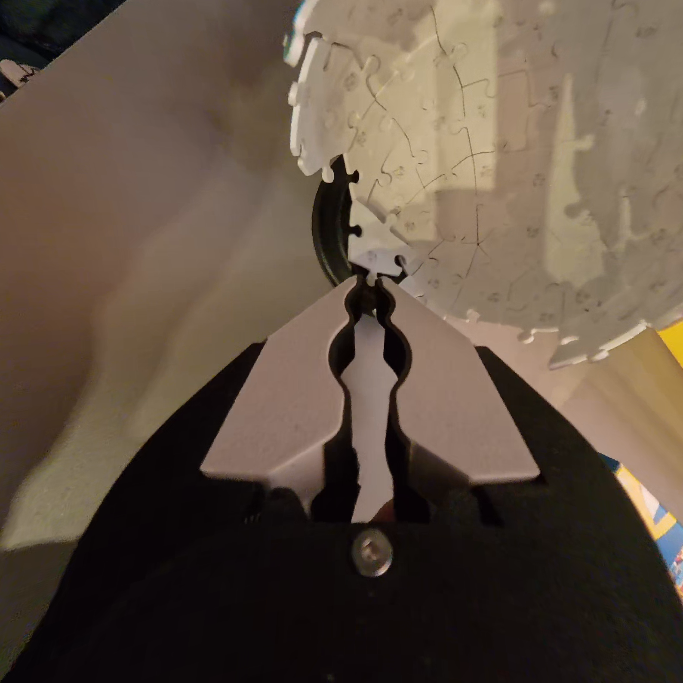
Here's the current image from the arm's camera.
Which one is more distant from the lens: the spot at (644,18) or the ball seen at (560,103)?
the ball seen at (560,103)
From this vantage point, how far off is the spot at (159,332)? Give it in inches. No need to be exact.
6 in
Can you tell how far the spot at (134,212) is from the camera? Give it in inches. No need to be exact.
6 in
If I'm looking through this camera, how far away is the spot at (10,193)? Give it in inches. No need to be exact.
5 in
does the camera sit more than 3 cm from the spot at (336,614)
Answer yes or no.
yes
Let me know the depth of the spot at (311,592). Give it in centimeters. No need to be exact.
5 cm
